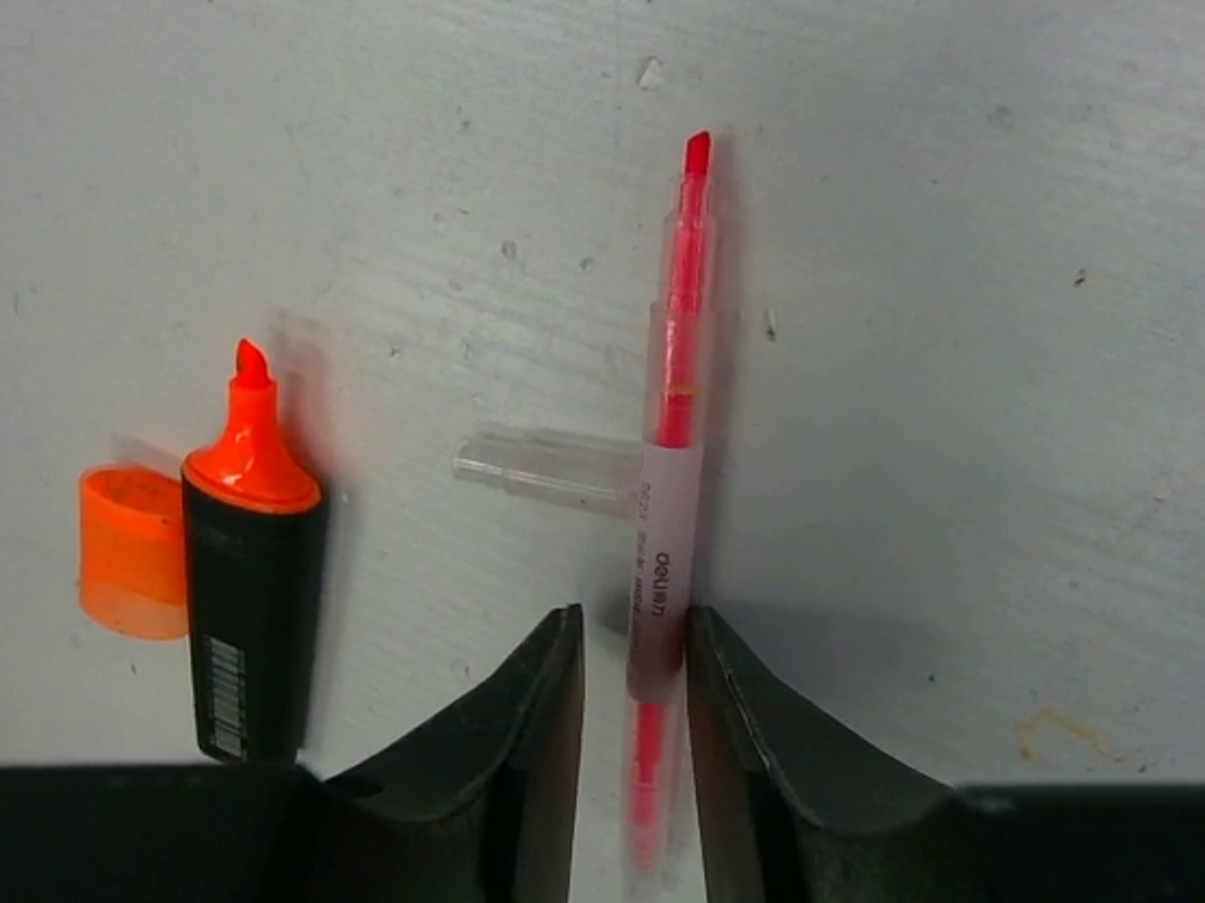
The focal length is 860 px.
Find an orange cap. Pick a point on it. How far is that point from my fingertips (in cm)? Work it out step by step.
Where the fingertips would meet: pixel (633, 577), depth ≈ 14.9 cm
Orange cap: pixel (131, 505), depth ≈ 16.7 cm
Ahead = object depth - fingertip depth = 16.7 - 14.9 = 1.8 cm
Right of the fingertips ≈ -10.0 cm
Down from the fingertips ≈ -1.2 cm
Total distance = √(ahead² + right² + down²) = √(1.8² + (-10.0)² + (-1.2)²) = 10.2 cm
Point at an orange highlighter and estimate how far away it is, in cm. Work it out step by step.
Pixel: (250, 503)
Opposite edges: (185, 551), (321, 551)
Size in pixels = 321 - 185 = 136 px
True size ≈ 2.5 cm
Distance = focal length · true size / size in pixels = 860 · 2.5 / 136 = 15.8 cm
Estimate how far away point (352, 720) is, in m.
0.19
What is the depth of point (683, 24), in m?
0.12
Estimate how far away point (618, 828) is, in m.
0.18
